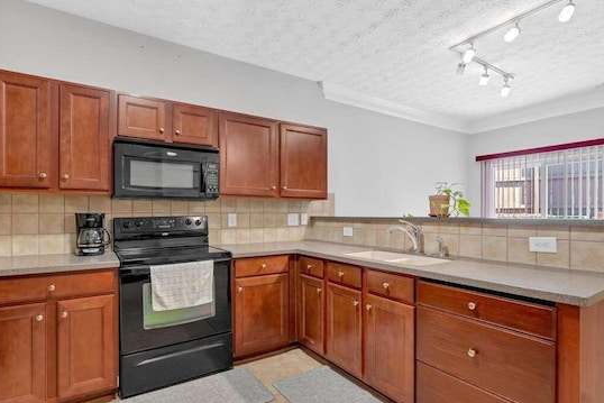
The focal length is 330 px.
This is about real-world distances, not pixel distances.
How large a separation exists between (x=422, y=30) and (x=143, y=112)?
236cm

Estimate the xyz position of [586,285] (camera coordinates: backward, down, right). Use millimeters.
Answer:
(-1372, 353, 1188)

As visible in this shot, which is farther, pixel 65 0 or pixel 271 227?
pixel 271 227

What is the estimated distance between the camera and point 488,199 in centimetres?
547

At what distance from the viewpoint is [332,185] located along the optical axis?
12.9 ft

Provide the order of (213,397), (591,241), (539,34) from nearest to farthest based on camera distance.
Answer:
(591,241) → (213,397) → (539,34)

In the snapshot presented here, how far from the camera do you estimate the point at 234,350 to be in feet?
8.16

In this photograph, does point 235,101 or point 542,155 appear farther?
point 542,155

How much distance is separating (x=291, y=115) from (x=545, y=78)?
2893mm

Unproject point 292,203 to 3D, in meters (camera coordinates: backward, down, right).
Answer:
(-3.51, 0.03, -0.10)

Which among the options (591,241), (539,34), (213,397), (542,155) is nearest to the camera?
(591,241)

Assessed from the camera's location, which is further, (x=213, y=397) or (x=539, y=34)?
(x=539, y=34)

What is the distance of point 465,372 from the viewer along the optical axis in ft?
5.10

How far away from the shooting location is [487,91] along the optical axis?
4.24 meters

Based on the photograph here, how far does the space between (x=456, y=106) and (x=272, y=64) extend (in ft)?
9.45

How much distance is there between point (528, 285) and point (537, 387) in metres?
0.40

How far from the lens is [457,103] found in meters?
4.70

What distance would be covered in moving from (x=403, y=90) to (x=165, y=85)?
9.18ft

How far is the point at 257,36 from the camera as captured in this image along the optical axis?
2852 millimetres

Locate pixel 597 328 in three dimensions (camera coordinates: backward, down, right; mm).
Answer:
(-1349, 524, 1219)

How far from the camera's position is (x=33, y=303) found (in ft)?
5.96

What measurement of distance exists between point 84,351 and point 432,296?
2.06 meters

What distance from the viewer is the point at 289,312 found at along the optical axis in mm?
2760
